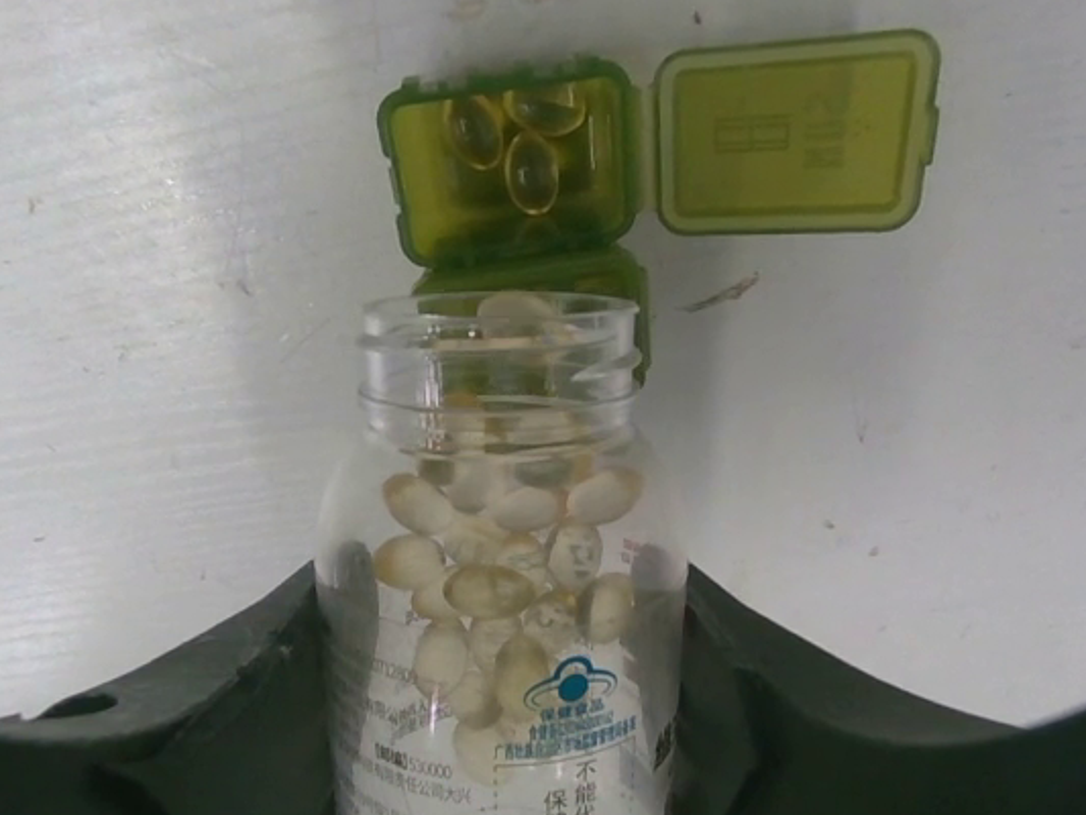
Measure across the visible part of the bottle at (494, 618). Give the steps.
Physical span ~ 4.7 cm
Endpoints: (324, 618), (681, 618)
Apparent span = 681 - 324 = 357 px
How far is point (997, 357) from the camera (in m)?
0.17
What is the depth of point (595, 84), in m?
0.12
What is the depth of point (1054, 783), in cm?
4.1
